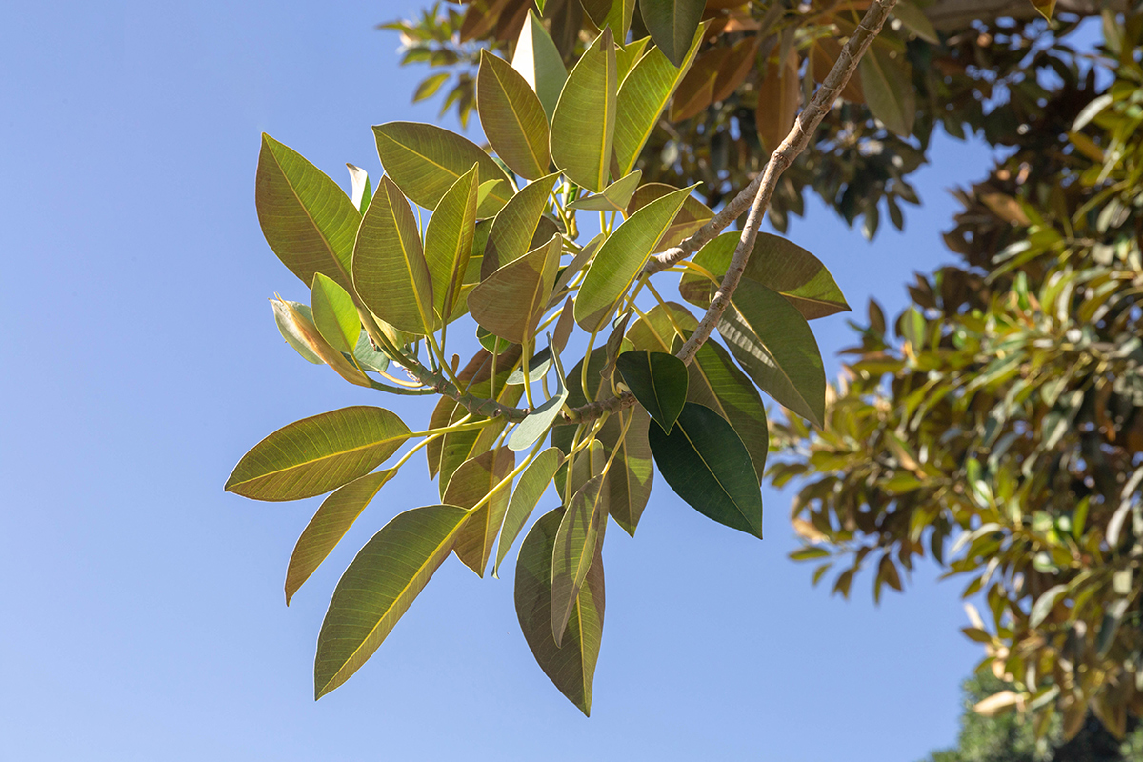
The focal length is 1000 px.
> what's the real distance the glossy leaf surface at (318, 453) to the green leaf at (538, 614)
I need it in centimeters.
24.1 cm
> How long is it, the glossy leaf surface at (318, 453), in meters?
0.160 m
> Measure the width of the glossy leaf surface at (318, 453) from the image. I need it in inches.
2.5 in
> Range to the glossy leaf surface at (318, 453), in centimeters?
85.1 cm
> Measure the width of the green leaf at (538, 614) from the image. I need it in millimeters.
77 mm
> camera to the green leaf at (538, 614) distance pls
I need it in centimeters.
89.1 cm
